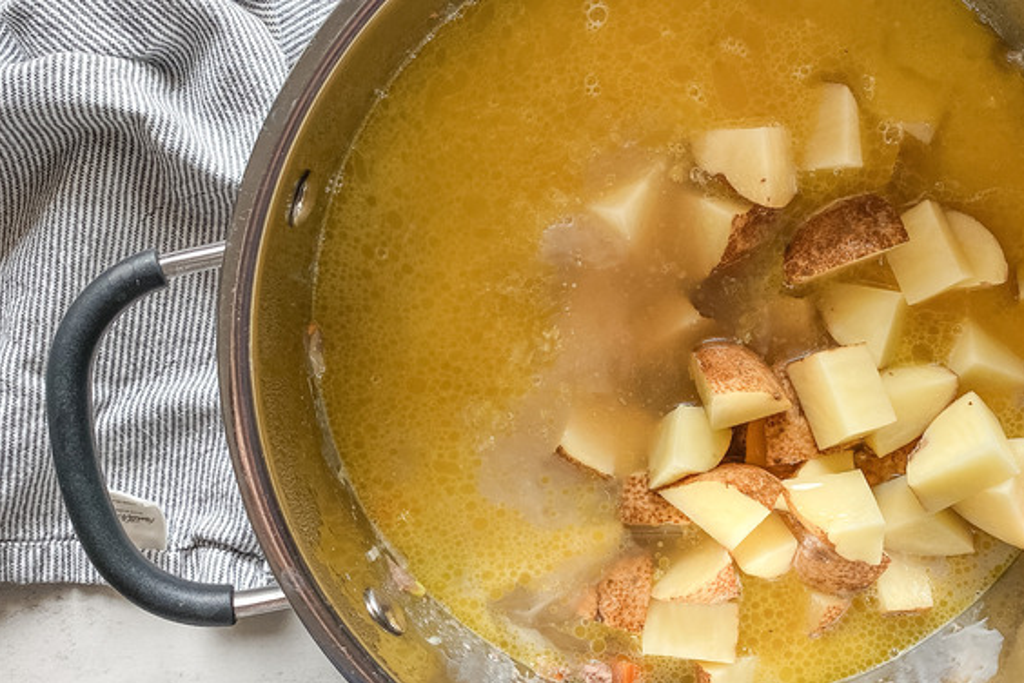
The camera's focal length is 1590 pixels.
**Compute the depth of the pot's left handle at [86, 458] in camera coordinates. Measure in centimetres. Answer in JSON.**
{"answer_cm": 41.0}

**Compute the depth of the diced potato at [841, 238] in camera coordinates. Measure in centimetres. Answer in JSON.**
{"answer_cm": 47.5}

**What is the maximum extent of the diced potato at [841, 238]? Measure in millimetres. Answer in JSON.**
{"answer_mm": 37}

